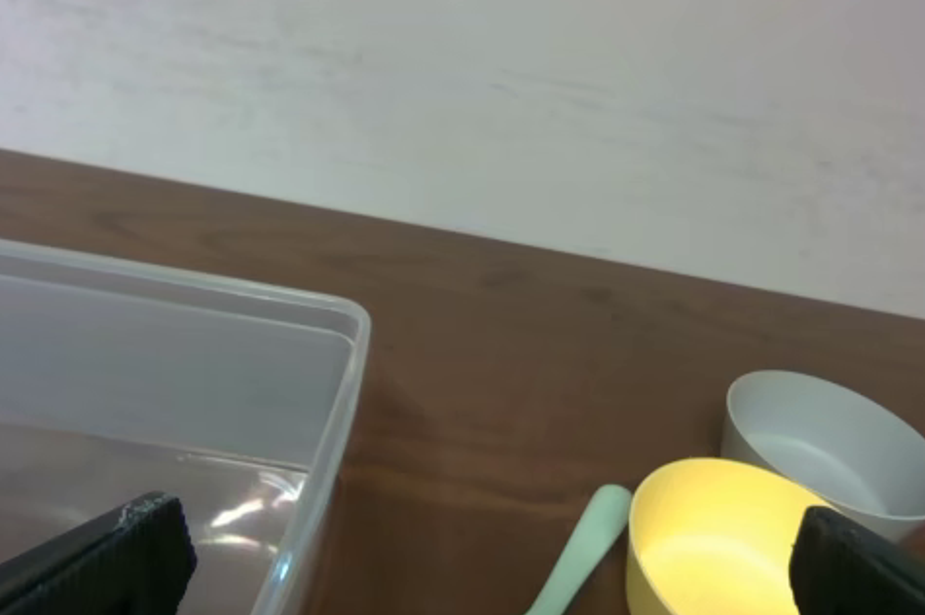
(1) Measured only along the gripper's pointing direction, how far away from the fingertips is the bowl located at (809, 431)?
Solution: approx. 26.8 cm
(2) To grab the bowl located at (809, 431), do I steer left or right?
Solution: right
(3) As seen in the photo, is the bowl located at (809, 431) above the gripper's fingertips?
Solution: yes
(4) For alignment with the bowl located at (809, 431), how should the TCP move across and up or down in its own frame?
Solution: right 20.9 cm / down 16.0 cm
